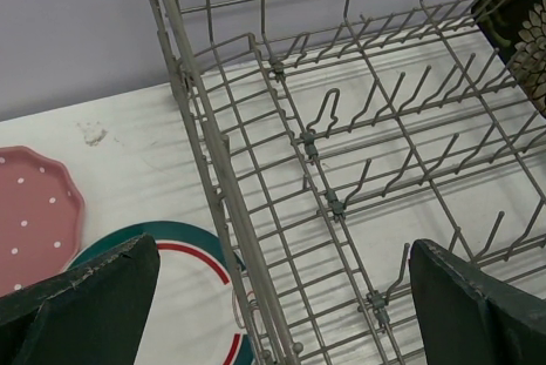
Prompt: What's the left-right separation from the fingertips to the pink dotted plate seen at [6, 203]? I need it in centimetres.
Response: 29.9 cm to the left

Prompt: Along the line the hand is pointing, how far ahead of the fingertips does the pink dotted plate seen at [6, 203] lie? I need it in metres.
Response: 0.209 m

